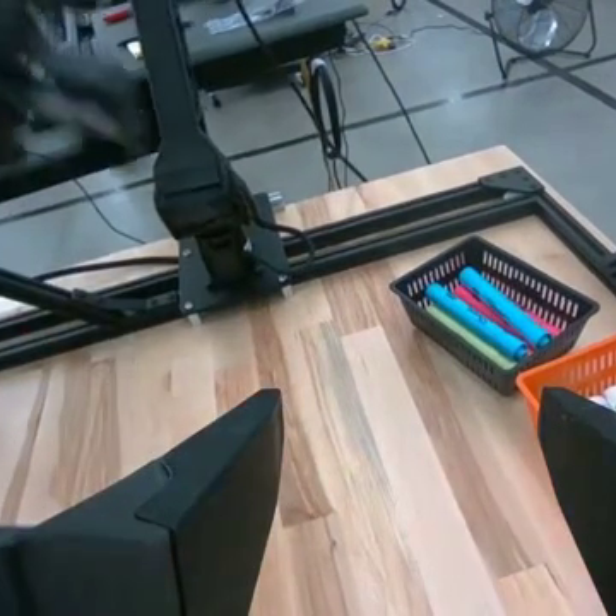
### In a per-half count of items, which half's total, right or left, does the green marker located at <479, 344> not add to?
left

### Scanning sideways across the image, starting from which edge, left or right, would the light blue marker located at <536, 336> turn up later?
left

### To keep the green marker located at <479, 344> in the shot while discarding one half, right or left, which half goes?
left

### If the gripper must move toward the light blue marker located at <536, 336>, should it shift right or left in the camera image?
right

